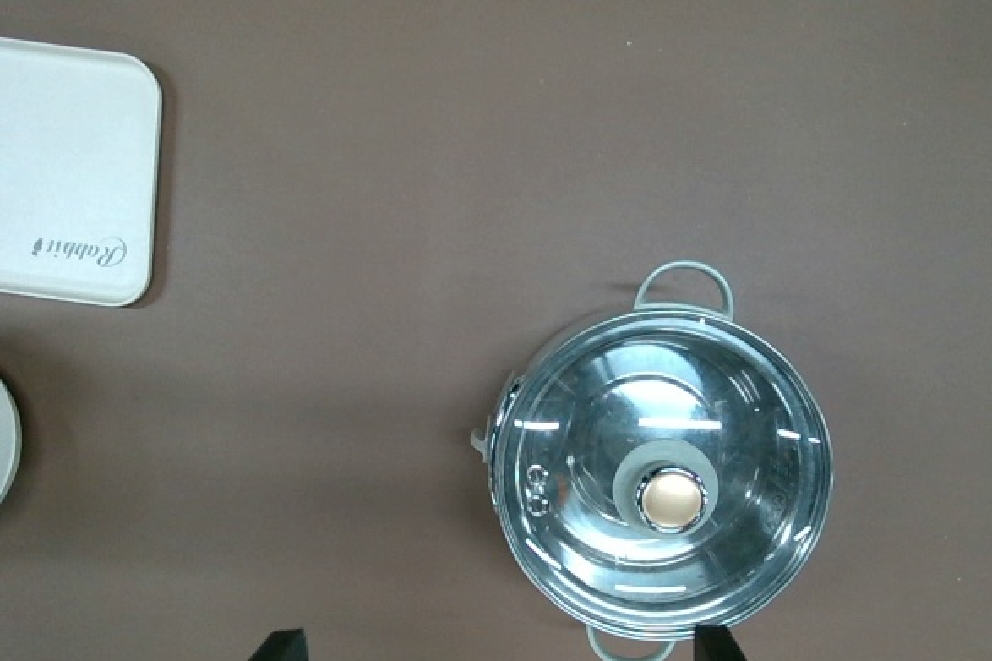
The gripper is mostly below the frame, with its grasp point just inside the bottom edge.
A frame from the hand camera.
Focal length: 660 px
Along the line the hand is pointing, how far ahead of the fingertips does the pot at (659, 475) lie in m?
0.256
How far is the pot displaced sideways from the gripper fingers in m? Positive means left.
-0.087
